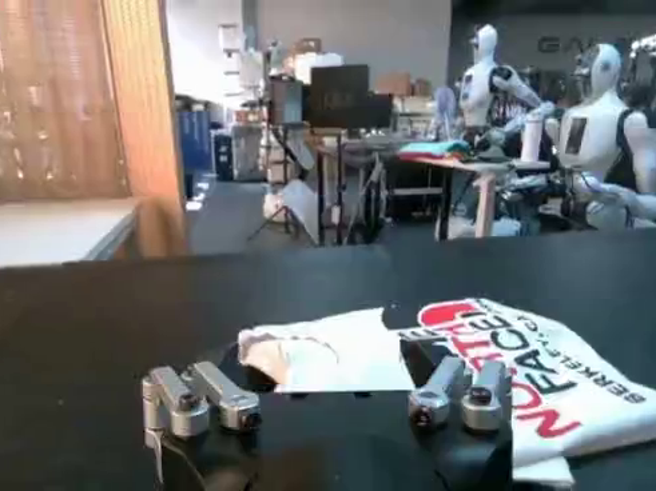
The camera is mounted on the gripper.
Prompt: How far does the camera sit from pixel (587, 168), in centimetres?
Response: 209.3cm

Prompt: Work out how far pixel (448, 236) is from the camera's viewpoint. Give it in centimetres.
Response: 279.7cm

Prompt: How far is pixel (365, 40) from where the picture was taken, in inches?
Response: 294.3in

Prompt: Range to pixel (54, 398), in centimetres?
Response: 35.9cm

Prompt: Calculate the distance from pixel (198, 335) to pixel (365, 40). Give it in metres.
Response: 7.890m

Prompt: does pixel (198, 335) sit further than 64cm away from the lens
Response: No

